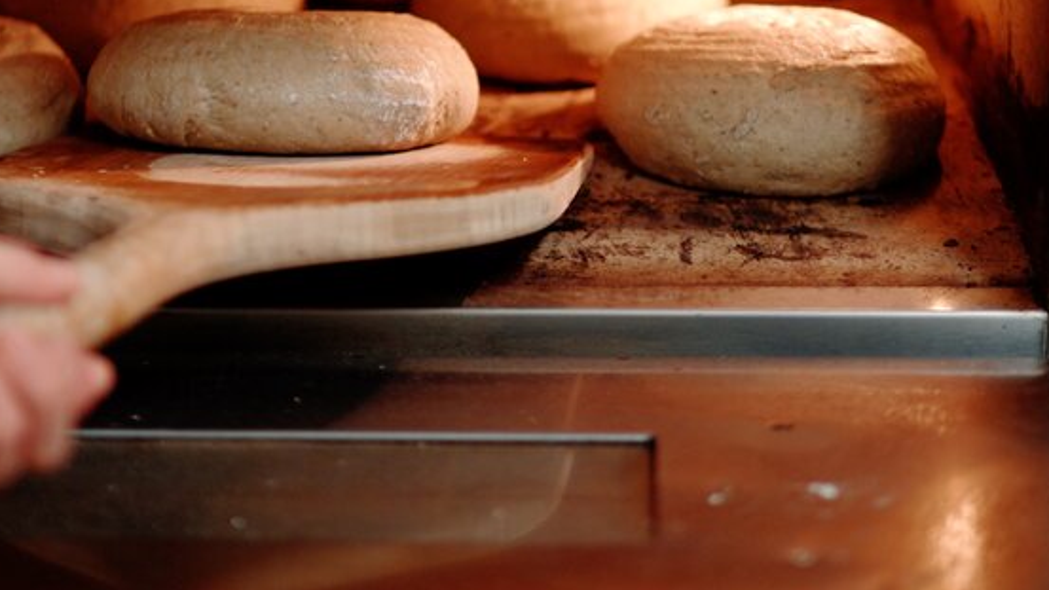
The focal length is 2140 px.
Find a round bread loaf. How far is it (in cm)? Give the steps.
Pixel: (285, 80)
Opposite edges: (92, 80), (478, 88)
Size in the image = sqrt((478 - 92)**2 + (88 - 80)**2) = 386 px
True size ~ 21.9 cm
Depth = focal length * true size / size in the image = 2140 * 21.9 / 386 = 121.4 cm
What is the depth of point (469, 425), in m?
1.026
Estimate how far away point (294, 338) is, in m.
1.101
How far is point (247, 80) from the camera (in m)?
1.196
